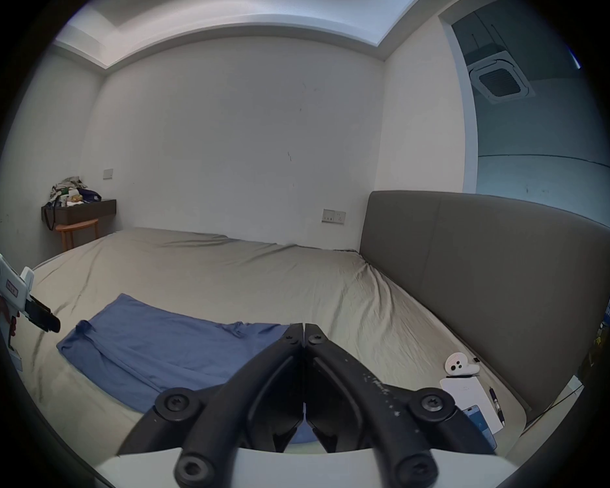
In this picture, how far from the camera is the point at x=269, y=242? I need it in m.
1.382 m.
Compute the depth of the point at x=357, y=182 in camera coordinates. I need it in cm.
133.3 cm.
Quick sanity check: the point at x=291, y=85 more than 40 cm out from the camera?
Yep.
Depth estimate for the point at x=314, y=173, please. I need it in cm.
128.8 cm.
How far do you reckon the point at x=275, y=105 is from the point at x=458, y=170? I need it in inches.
49.6 in.
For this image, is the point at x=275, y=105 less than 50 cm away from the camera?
Nope.
